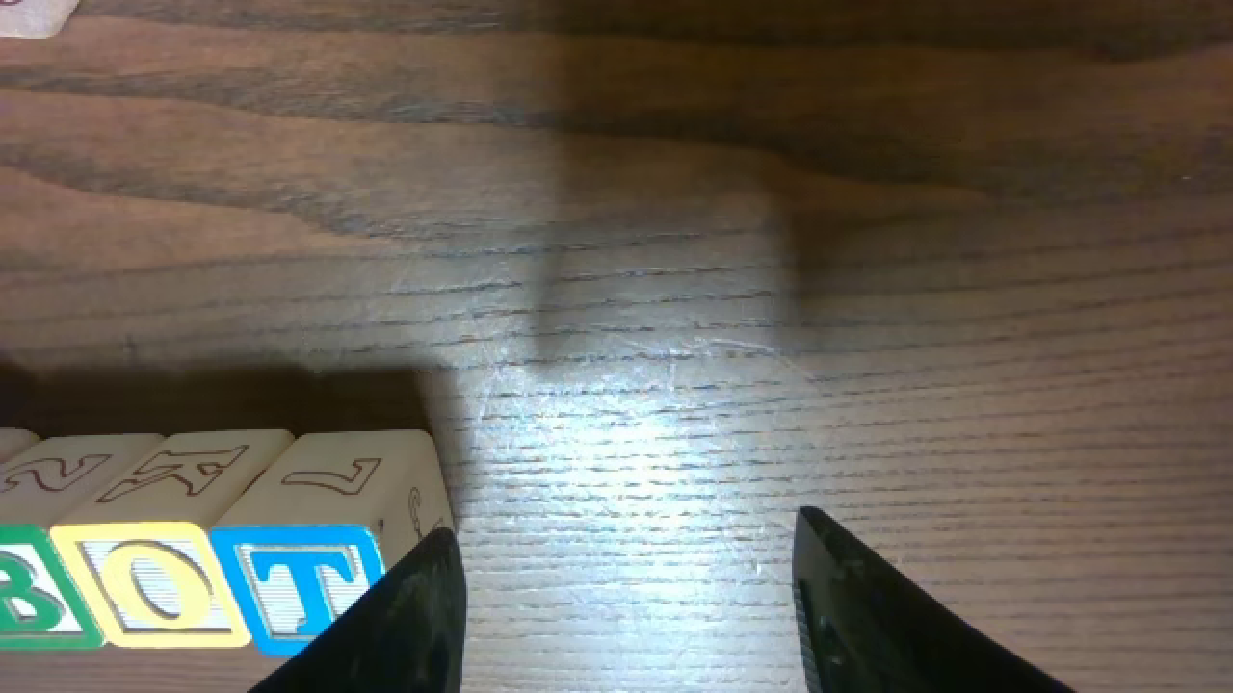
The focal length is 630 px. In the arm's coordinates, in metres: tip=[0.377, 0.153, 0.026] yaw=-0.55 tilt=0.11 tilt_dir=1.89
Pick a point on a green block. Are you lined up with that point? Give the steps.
Green block: at (45, 615)
Going straight down, the gripper lands at: (625, 454)
Error right in the image ≈ -0.107 m
Error up in the image ≈ -0.024 m
Image right, in the arm's axes = (cos(yaw), sin(yaw)) = (cos(-0.55), sin(-0.55)) = (0.853, -0.523)
Image up, in the arm's axes = (-sin(yaw), cos(yaw)) = (0.523, 0.853)
Move = error right * image right + error up * image up = -0.107 * (0.853, -0.523) + (-0.024) * (0.523, 0.853) = (-0.104, 0.035) m
Goal = tip + move = (0.377, 0.153) + (-0.104, 0.035) = (0.273, 0.188) m
Length of the move = sqrt((-0.104)^2 + 0.035^2) = 0.110 m
Lined up (within 0.02 m)? 0.110 >= 0.02, so no
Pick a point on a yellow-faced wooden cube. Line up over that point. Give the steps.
Yellow-faced wooden cube: at (130, 539)
Going straight down, the gripper lands at: (625, 454)
Error right in the image ≈ -0.084 m
Error up in the image ≈ -0.005 m
Image right, in the arm's axes = (cos(yaw), sin(yaw)) = (cos(-0.55), sin(-0.55)) = (0.853, -0.523)
Image up, in the arm's axes = (-sin(yaw), cos(yaw)) = (0.523, 0.853)
Move = error right * image right + error up * image up = -0.084 * (0.853, -0.523) + (-0.005) * (0.523, 0.853) = (-0.074, 0.040) m
Goal = tip + move = (0.377, 0.153) + (-0.074, 0.040) = (0.303, 0.193) m
Length of the move = sqrt((-0.074)^2 + 0.040^2) = 0.084 m
Already lined up (within 0.02 m)? 0.084 >= 0.02, so no
